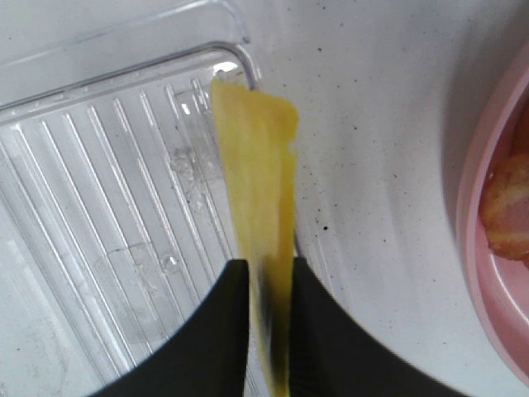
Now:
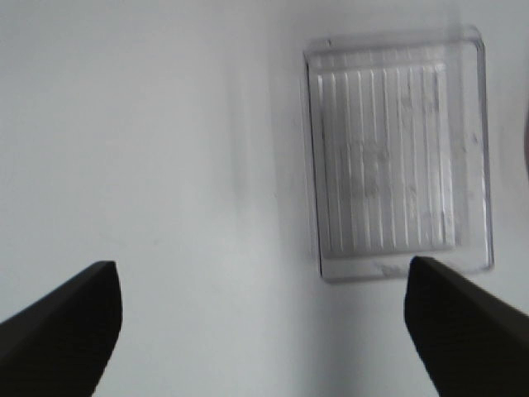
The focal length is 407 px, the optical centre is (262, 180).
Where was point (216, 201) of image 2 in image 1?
out of view
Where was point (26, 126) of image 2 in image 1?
out of view
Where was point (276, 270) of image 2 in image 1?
out of view
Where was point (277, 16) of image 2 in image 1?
out of view
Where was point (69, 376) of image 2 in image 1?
on the gripper
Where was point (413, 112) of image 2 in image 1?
[206, 167]
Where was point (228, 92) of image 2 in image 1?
out of view
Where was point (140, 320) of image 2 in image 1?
out of view
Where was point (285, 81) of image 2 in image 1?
out of view
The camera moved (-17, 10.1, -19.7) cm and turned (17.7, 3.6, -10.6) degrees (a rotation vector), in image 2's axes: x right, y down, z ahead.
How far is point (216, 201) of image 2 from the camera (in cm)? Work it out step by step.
Same point in image 1: out of view, so can't triangulate
Depth by eye ~ 36.7 cm
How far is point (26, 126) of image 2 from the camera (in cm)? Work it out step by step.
Same point in image 1: out of view, so can't triangulate
Depth by eye ~ 36.5 cm
